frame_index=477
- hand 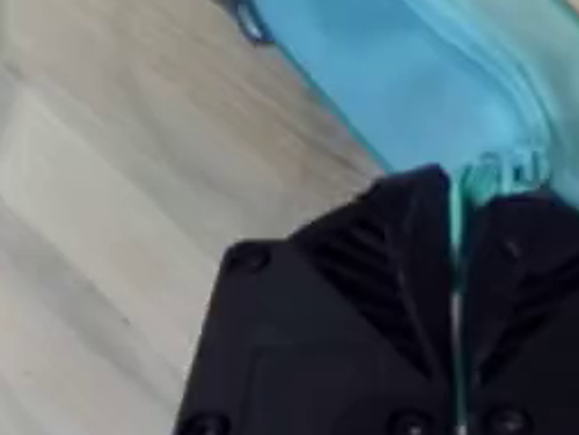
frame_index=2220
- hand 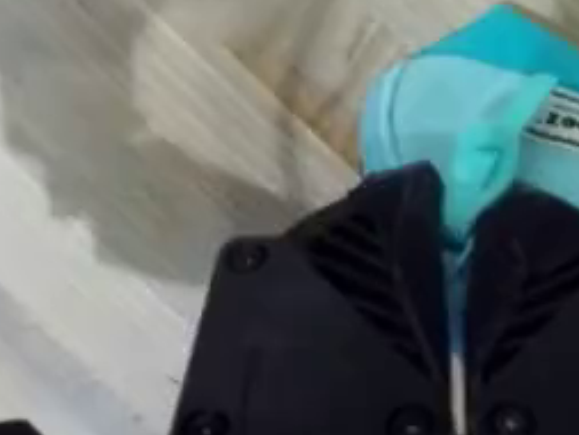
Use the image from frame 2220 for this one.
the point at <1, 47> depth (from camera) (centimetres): 32
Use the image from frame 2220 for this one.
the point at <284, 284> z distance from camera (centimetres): 17
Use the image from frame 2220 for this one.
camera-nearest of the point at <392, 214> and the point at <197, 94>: point at <392, 214>
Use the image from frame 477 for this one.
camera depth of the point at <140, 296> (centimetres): 38
